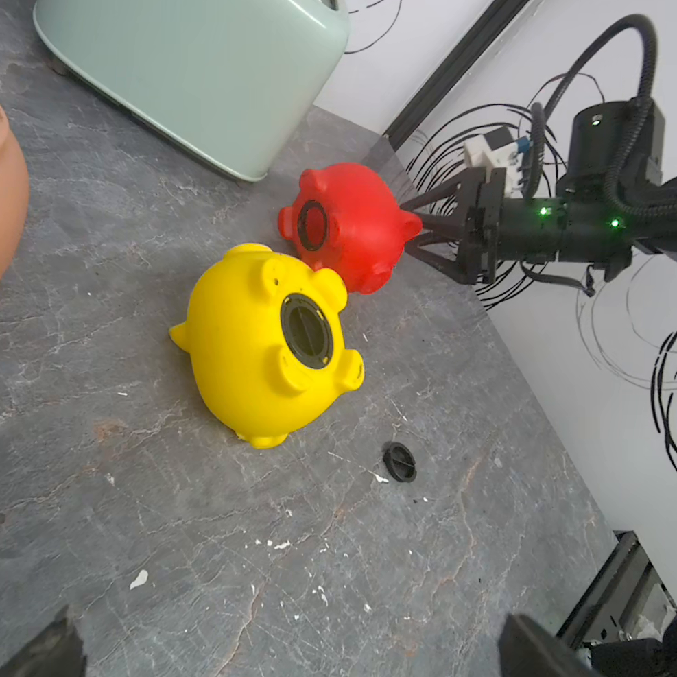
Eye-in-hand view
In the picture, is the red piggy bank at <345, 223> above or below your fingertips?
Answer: above
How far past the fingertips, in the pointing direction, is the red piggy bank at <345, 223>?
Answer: 0.375 m
